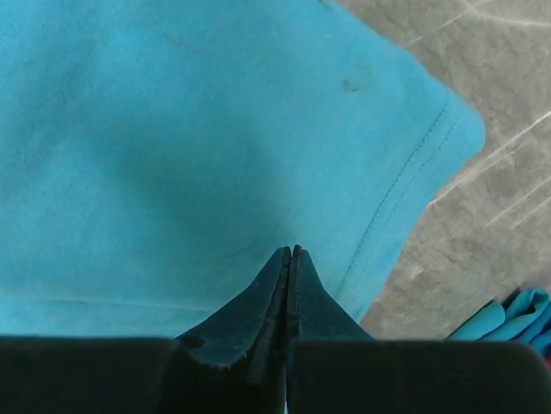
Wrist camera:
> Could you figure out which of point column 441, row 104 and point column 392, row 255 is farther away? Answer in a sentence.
In terms of distance to the camera, between point column 441, row 104 and point column 392, row 255 the larger belongs to point column 392, row 255.
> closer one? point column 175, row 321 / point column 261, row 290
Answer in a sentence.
Comparing point column 175, row 321 and point column 261, row 290, the smaller distance from the camera belongs to point column 261, row 290.
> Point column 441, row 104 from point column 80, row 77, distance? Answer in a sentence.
The estimated distance from point column 80, row 77 to point column 441, row 104 is 11.6 centimeters.
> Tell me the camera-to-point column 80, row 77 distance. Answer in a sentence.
The distance from the camera to point column 80, row 77 is 10.4 centimeters.
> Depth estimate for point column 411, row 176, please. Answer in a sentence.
In this image, the depth of point column 411, row 176 is roughly 16.8 centimeters.
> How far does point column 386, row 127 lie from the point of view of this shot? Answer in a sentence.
From where the picture was taken, point column 386, row 127 is about 15.0 centimeters away.
